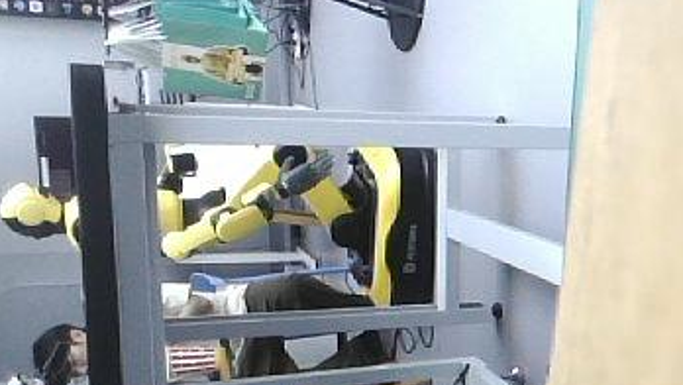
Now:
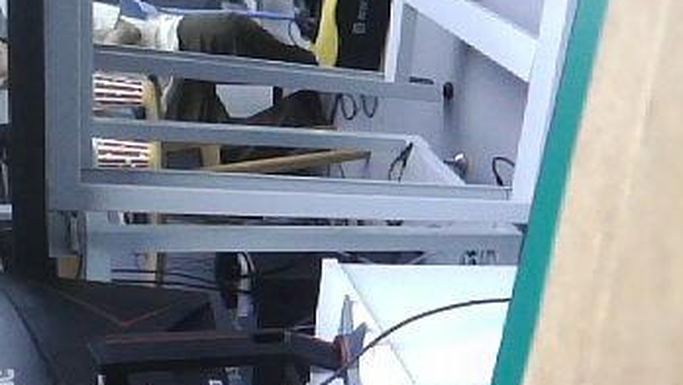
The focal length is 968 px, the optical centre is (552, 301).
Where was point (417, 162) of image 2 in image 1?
[475, 381]
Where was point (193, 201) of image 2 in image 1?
out of view
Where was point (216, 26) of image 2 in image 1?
[280, 287]
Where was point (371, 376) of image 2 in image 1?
out of view
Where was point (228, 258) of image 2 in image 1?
out of view
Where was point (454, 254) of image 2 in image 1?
out of view
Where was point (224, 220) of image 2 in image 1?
out of view
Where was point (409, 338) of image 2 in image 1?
out of view
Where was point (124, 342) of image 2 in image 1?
out of view
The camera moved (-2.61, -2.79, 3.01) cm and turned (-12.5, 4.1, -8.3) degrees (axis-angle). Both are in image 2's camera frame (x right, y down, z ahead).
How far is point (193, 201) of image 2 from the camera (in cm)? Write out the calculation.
Match in image 1: out of view, so can't triangulate
Depth ≈ 182.4 cm
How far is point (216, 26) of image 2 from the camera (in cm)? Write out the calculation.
Match in image 1: (280, 287)
Lens distortion: small
Without the rotation = (280, 287) rotated by (12.5, -4.1, 8.3) degrees = (214, 22)
Shift in y = 22 − 26 = -4 px, too small to triangulate
Depth ≈ 352.6 cm
